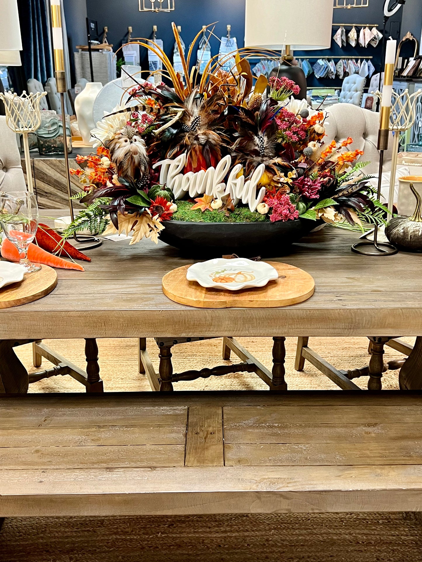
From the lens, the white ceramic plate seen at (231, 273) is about 212.5 centimeters away.
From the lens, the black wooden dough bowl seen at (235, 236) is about 226.6 centimeters away.
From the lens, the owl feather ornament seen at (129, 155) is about 224.4 centimeters away.
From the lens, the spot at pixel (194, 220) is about 226.6 centimeters away.
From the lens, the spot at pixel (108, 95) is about 368.1 centimeters away.
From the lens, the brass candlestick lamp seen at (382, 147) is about 235.4 centimeters away.
